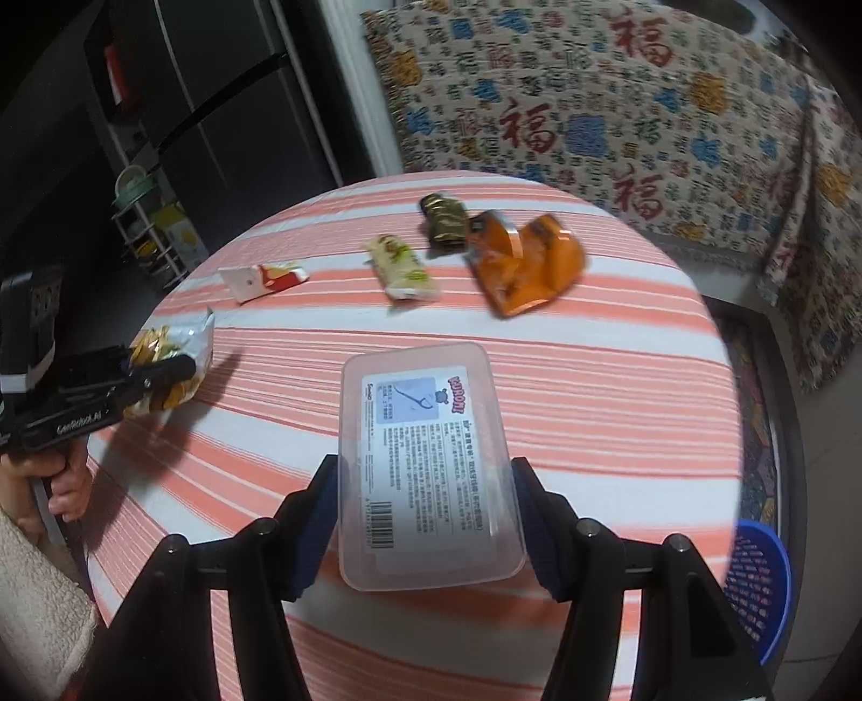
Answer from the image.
What's the rectangular labelled box's width? Give it in millimeters. ~57 mm
The rectangular labelled box and the striped worktop: which of them is farther from the lens? the striped worktop
In three-dimensional space, how far apart are the striped worktop at pixel (592, 377) and the rectangular labelled box at pixel (425, 463)? Give it in millimeters. ~133 mm
